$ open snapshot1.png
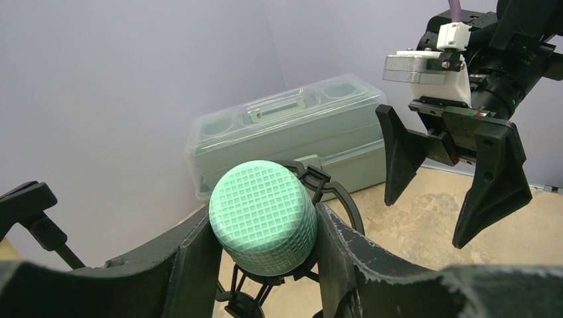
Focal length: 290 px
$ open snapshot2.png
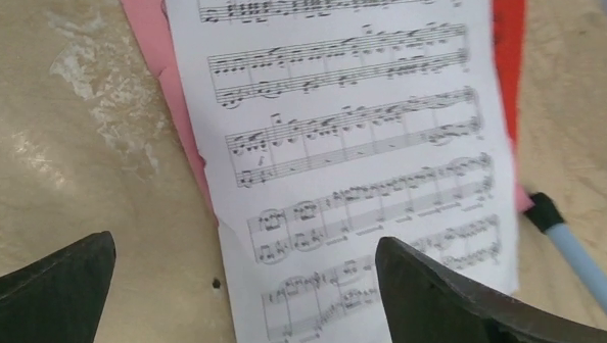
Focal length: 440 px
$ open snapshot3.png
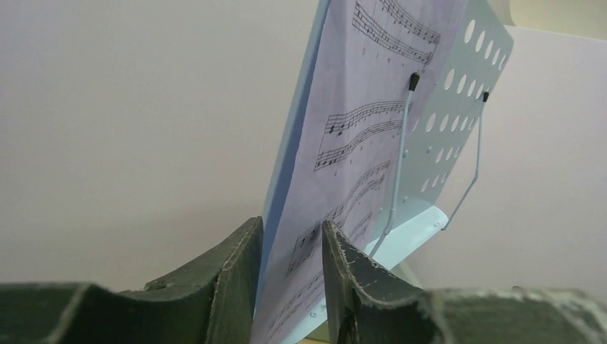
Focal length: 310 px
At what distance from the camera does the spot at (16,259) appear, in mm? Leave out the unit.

460

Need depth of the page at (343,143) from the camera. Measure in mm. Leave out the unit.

167

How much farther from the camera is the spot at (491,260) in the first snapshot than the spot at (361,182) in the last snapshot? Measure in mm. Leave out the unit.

219

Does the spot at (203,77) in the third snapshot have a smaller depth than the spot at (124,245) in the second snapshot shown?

No

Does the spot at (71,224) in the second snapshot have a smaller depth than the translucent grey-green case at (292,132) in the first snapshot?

Yes

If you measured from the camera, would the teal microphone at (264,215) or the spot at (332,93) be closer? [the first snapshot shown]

teal microphone at (264,215)

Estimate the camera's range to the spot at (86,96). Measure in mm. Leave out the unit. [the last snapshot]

436

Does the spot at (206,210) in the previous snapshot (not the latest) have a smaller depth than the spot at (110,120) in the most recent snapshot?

Yes

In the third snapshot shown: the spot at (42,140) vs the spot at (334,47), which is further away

spot at (42,140)

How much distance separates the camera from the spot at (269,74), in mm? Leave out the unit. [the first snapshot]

849

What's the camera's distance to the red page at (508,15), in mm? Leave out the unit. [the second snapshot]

315

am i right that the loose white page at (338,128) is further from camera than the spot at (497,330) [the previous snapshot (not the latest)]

Yes

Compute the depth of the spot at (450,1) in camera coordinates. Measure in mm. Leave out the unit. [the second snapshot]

291

